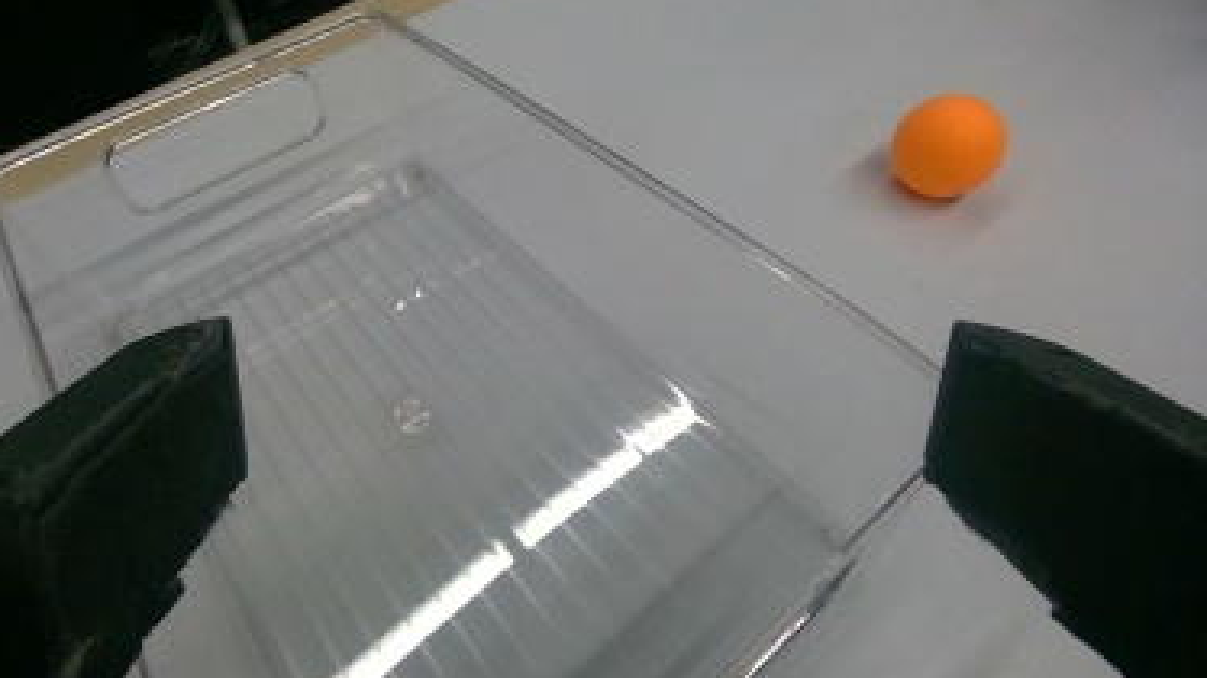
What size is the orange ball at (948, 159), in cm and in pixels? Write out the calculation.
True size ≈ 4.2 cm
Opposite edges: (948, 95), (948, 201)
Size in the image = 201 − 95 = 106 px
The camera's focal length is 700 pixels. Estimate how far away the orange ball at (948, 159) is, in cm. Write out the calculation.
Depth = focal length × true size / size in the image = 700 × 4.2 / 106 = 27.7 cm
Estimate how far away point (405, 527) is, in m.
0.222
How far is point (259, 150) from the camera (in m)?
0.370
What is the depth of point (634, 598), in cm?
20.1
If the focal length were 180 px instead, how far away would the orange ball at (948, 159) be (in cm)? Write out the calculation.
Depth = focal length × true size / size in the image = 180 × 4.2 / 106 = 7.1 cm
